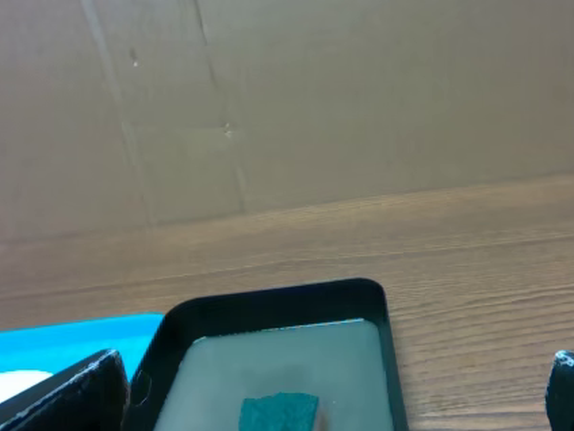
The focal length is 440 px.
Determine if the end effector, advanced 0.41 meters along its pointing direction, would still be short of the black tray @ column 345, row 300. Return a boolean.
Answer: false
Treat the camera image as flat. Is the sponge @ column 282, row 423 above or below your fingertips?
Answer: below
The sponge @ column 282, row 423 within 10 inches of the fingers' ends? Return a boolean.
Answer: true
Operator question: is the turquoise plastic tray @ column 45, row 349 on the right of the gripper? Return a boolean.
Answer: false
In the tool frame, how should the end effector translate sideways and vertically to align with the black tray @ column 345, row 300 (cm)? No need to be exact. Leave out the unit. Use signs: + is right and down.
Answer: 1, 15
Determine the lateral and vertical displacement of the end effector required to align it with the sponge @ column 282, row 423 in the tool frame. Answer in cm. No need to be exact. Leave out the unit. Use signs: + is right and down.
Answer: -3, 16
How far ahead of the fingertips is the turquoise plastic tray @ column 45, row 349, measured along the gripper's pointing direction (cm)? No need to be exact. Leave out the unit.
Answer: 25
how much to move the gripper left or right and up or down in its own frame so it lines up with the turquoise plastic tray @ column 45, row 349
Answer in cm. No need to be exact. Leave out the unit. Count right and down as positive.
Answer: -28, 22
